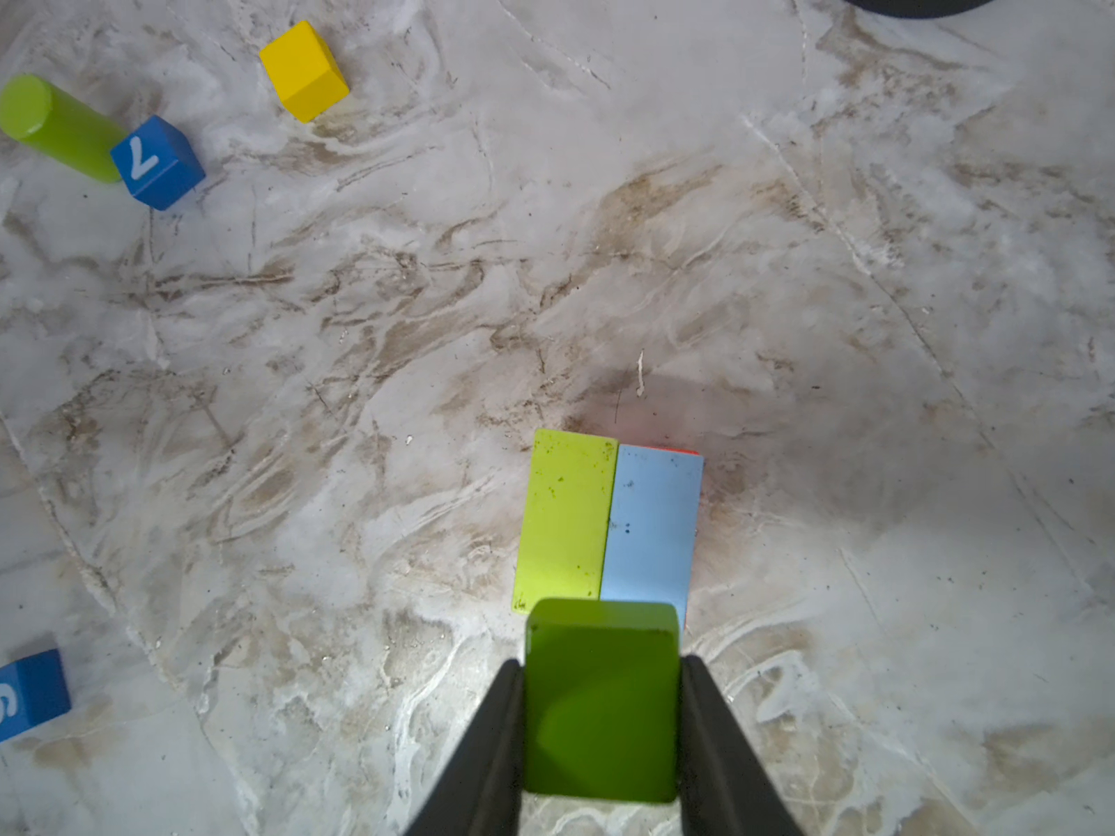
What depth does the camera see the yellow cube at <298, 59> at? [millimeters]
226 mm.

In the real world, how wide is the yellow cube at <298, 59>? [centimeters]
3.2 cm.

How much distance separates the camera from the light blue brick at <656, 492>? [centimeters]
15.7 cm.

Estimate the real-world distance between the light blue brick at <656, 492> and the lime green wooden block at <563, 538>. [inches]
1.4 in.

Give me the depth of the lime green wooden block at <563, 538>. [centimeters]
16.0 cm.

